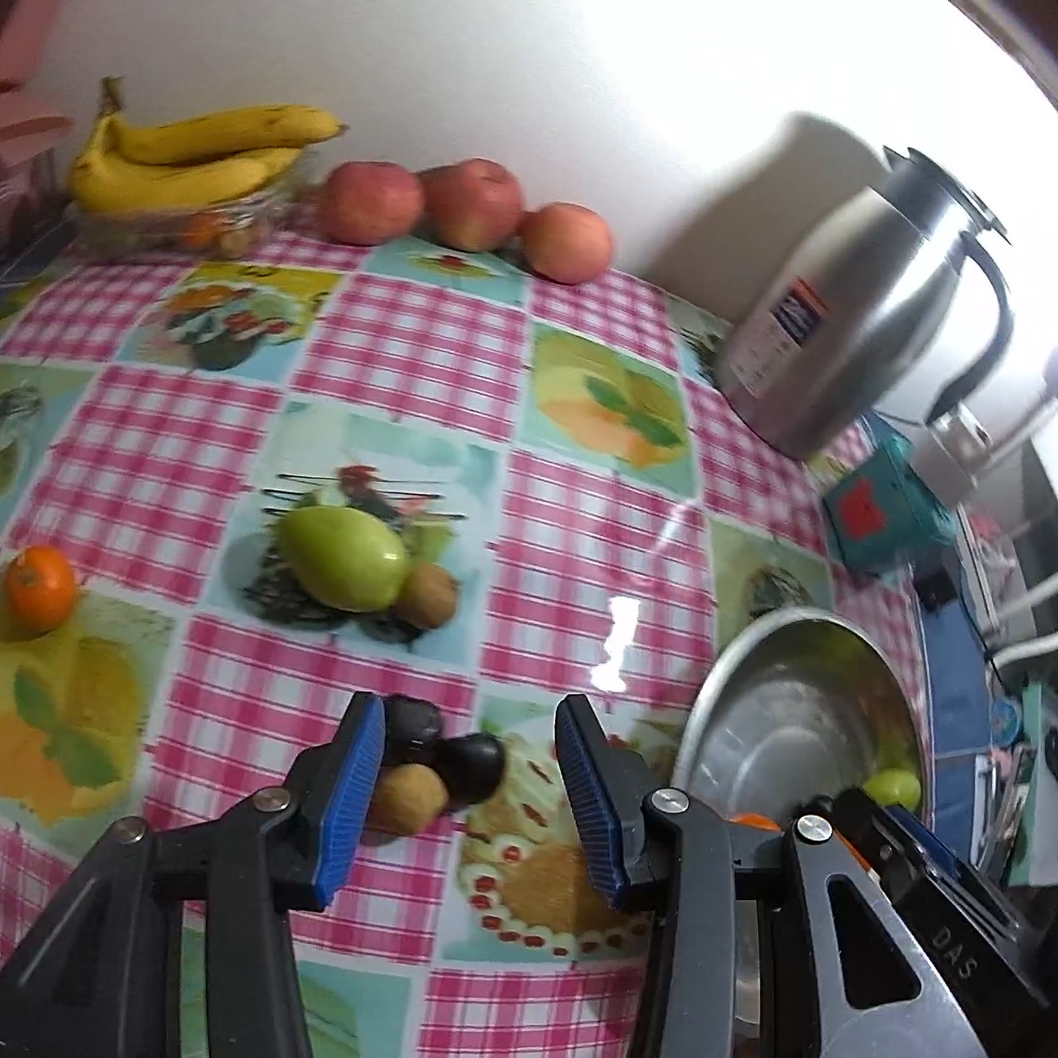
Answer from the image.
Judging by the image, how wide do you think the green fruit at <340, 553> is?
Somewhere near 4.9 centimeters.
Judging by the image, how wide do you think the small brown fruit at <430, 592> is?
Somewhere near 2.2 centimeters.
The green fruit at <340, 553> or the teal box: which one is nearer the camera?
The green fruit.
dist the small brown fruit at <430, 592> to the steel kettle at <855, 306>?
Roughly 32.3 centimeters in a straight line.
How much is the distance from the teal box at <887, 519> to the orange at <37, 578>?
They're about 47.9 centimeters apart.
